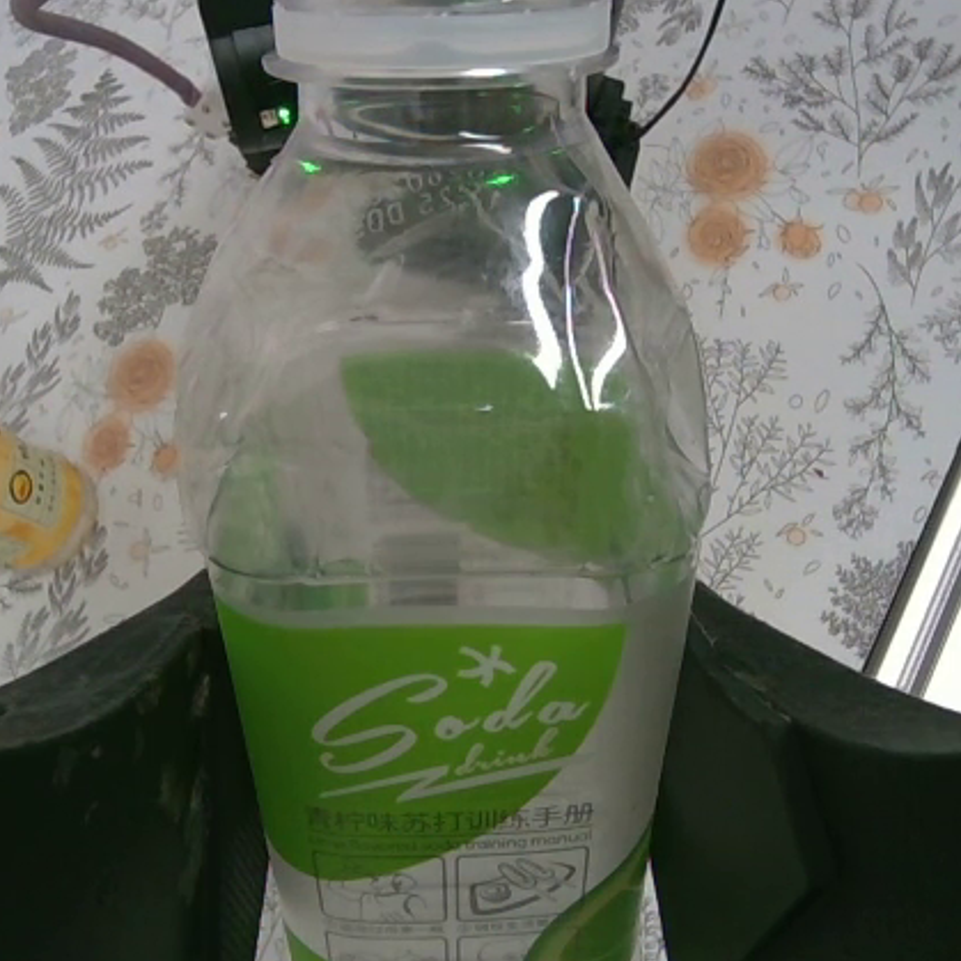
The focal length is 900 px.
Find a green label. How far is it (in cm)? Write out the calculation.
Pixel: (418, 730)
Edge pixels: (249, 740), (577, 756)
Apparent size = √((577 − 249)² + (756 − 740)²) = 328 px
Actual size ≈ 3.5 cm
Depth = focal length × actual size / apparent size = 900 × 3.5 / 328 = 9.6 cm
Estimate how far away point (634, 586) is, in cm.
8.7
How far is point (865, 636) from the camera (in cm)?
36.9
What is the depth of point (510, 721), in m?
0.090
